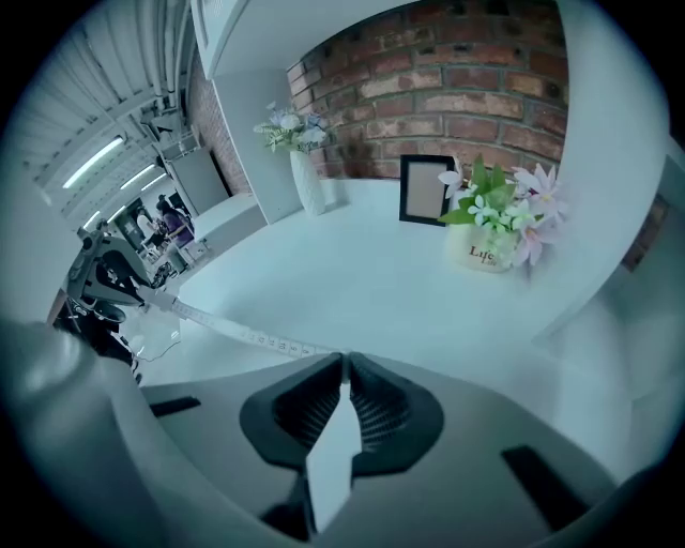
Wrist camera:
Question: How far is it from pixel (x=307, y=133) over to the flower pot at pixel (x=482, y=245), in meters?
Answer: Approximately 0.427 meters.

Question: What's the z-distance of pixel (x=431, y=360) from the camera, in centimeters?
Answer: Approximately 15.5 centimeters.

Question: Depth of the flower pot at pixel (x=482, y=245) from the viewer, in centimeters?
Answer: Approximately 19.6 centimeters.

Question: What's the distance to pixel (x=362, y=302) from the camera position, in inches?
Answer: Approximately 9.1 inches.

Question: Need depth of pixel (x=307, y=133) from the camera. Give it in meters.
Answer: Approximately 0.304 meters.

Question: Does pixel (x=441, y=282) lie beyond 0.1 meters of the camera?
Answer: Yep.

